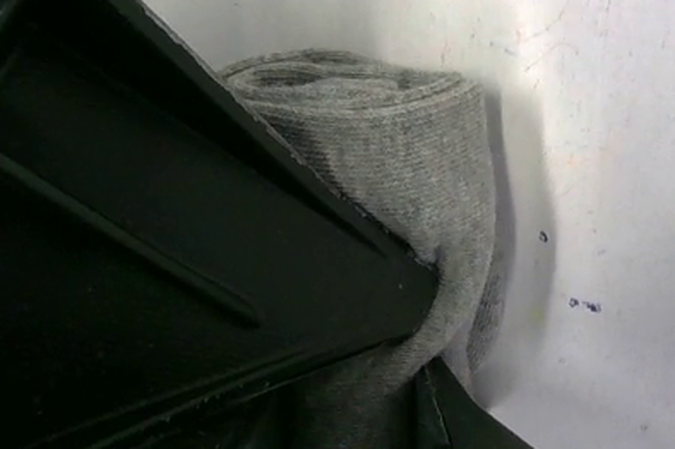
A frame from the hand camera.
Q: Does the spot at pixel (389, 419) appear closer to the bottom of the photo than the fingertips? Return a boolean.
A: true
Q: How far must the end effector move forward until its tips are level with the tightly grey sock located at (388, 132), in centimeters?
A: 0.6 cm
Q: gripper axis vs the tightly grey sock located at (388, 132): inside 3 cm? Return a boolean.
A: false
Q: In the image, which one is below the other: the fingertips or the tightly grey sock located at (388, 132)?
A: the fingertips
